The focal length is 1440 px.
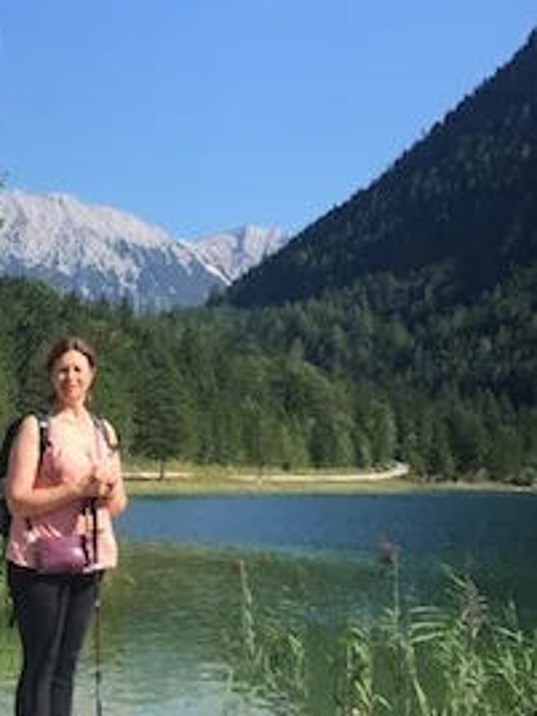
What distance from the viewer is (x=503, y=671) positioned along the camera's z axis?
9.12m

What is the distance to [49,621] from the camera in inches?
212

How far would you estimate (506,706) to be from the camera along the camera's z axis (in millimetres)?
11085

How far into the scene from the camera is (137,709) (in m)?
12.0

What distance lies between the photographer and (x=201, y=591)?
887 inches

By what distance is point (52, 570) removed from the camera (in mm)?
5409

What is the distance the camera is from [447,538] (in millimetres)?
41889

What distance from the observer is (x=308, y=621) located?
18.5 metres

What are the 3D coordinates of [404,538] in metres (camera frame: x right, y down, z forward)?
(3.93, 5.26, 42.38)

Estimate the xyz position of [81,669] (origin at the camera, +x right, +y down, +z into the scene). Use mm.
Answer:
(-1843, 3069, 14049)

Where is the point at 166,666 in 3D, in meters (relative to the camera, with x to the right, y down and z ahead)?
(-1.03, 3.13, 14.52)

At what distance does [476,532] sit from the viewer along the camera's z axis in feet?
153
